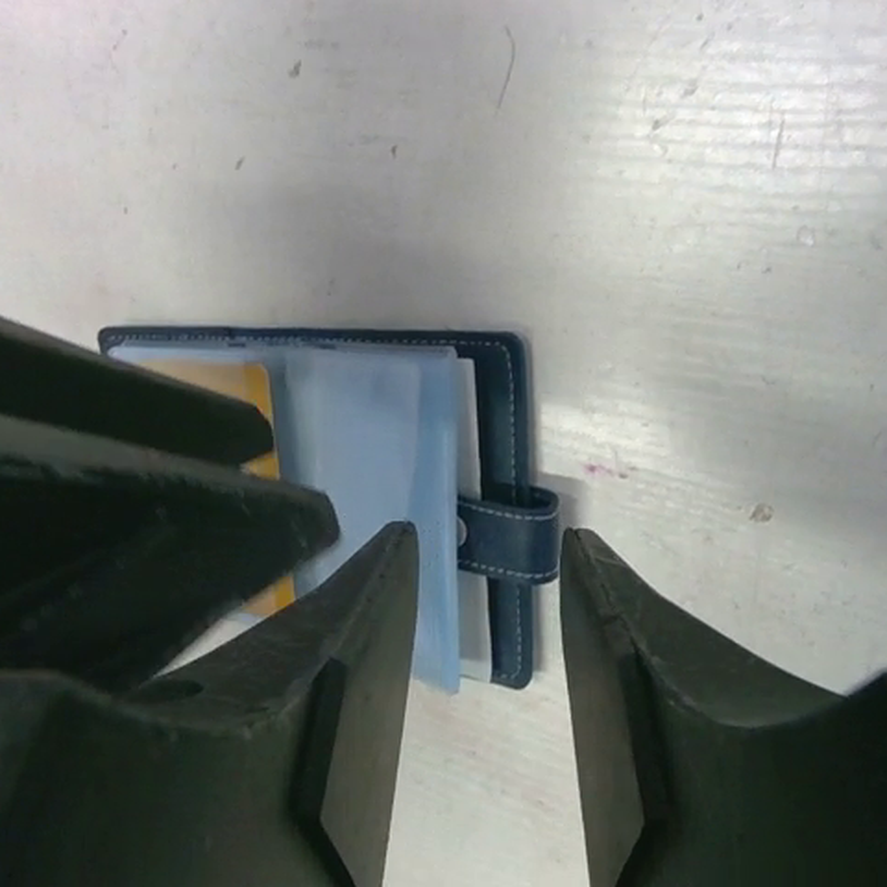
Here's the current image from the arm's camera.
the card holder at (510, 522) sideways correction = right 0.5 cm
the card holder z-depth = 21.3 cm
